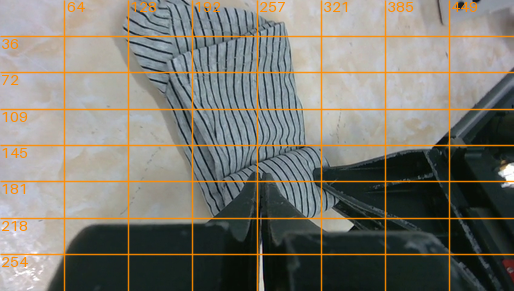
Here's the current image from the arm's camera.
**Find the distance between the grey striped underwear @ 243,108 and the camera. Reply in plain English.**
The grey striped underwear @ 243,108 sits about 19.2 cm away.

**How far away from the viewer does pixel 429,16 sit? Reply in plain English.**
Roughly 30.1 cm from the viewpoint.

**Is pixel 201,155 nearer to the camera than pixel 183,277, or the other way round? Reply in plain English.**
That's pixel 183,277.

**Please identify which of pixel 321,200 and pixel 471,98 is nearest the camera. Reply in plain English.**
The closer one is pixel 321,200.

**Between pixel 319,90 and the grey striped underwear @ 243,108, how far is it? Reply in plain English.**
Estimated: 8.1 cm.

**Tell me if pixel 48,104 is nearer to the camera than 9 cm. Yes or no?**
no

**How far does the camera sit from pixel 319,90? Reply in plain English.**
I'd say 23.3 cm.

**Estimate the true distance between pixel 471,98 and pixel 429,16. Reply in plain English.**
Just about 12.9 cm.

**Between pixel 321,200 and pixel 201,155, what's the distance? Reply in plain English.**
Just about 9.7 cm.

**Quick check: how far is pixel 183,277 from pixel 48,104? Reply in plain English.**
It comes to 16.6 cm.

